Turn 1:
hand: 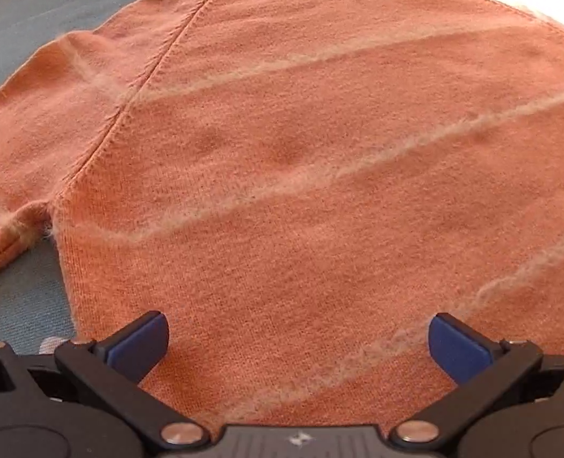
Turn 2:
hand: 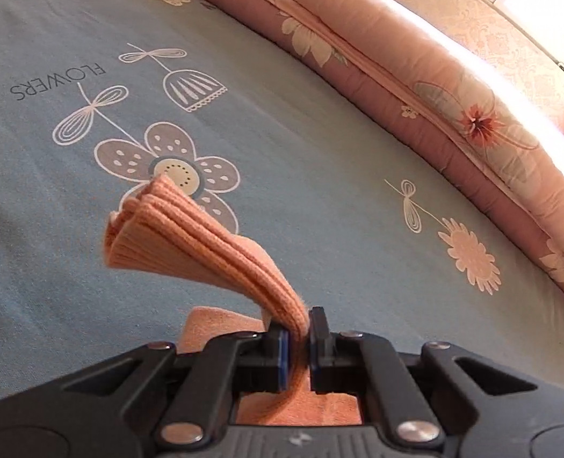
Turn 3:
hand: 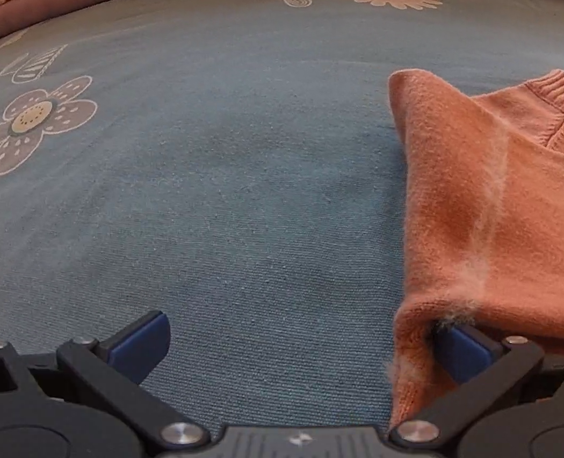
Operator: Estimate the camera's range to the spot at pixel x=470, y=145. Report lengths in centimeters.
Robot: ~18.3 cm
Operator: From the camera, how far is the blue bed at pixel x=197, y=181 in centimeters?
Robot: ~23.4 cm
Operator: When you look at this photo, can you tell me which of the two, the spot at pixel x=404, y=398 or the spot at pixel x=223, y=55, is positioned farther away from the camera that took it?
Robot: The spot at pixel x=223, y=55
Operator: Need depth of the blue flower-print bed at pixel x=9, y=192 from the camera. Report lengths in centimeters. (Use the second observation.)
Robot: ~29.9 cm
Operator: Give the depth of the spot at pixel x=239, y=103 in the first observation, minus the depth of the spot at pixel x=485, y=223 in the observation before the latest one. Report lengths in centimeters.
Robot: -50.2 cm
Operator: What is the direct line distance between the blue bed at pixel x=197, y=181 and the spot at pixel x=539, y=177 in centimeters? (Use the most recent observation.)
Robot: ~19.8 cm
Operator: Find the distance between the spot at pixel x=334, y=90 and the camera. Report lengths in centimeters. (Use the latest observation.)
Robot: ~29.0 cm
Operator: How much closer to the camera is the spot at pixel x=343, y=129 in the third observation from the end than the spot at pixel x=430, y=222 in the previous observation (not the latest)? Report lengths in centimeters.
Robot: 39.2 cm
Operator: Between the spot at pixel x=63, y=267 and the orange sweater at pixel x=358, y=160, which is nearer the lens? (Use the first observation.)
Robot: The spot at pixel x=63, y=267
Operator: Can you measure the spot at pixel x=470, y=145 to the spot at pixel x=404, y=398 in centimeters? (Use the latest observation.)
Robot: ~12.8 cm
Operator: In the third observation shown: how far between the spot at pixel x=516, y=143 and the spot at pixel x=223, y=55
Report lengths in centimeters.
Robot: ~27.6 cm
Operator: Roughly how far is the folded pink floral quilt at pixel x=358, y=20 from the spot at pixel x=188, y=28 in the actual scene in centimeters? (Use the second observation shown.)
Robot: ~33.0 cm
